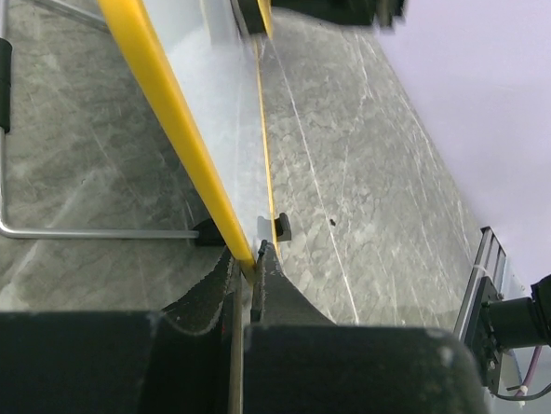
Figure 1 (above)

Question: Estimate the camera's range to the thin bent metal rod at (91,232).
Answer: 190 millimeters

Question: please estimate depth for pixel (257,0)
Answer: 196 millimeters

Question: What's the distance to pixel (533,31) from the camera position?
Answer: 610 millimeters

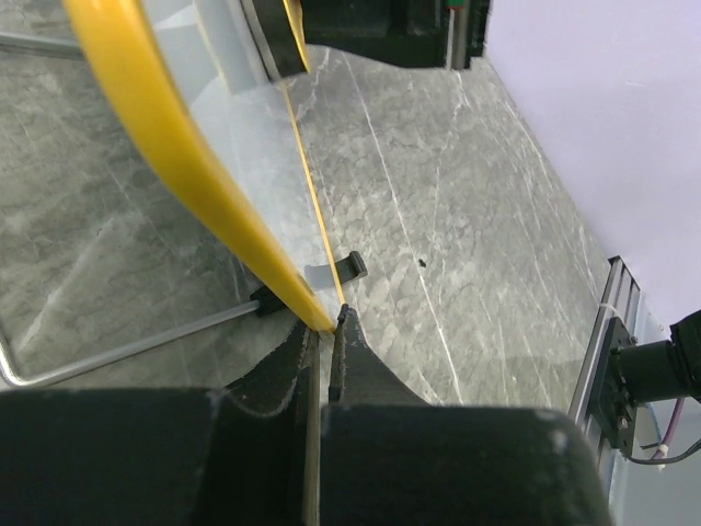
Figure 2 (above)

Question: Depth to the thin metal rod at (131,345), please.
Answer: 180 millimeters

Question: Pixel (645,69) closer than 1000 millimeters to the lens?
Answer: yes

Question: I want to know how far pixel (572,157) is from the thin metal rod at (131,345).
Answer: 723 millimeters

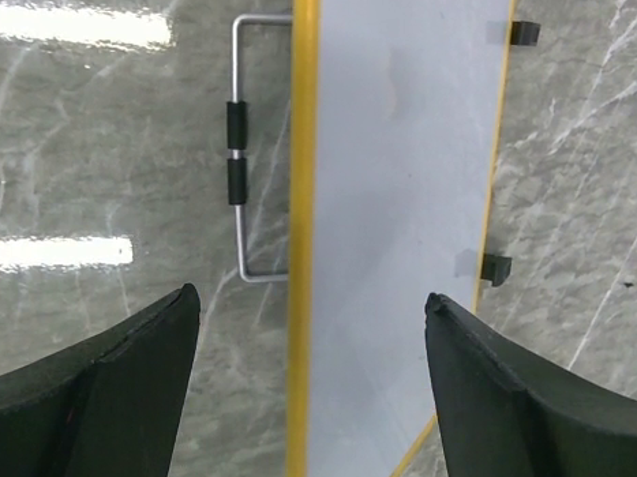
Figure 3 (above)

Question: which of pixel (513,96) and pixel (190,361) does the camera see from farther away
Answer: pixel (513,96)

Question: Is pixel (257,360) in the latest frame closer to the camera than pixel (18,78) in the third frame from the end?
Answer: no

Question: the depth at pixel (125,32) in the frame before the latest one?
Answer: 67 millimeters

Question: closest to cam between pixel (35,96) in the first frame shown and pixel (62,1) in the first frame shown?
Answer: pixel (35,96) in the first frame shown

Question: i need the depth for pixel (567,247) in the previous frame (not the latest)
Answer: 577 millimeters

